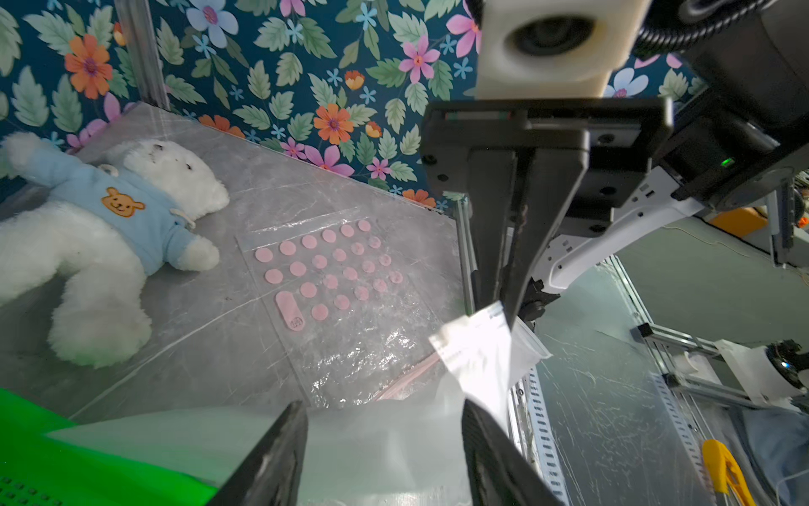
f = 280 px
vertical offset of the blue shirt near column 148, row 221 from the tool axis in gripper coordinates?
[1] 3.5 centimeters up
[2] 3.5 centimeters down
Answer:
[2] 3.5 centimeters down
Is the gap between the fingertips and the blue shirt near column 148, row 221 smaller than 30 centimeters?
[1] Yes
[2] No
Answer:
[2] No
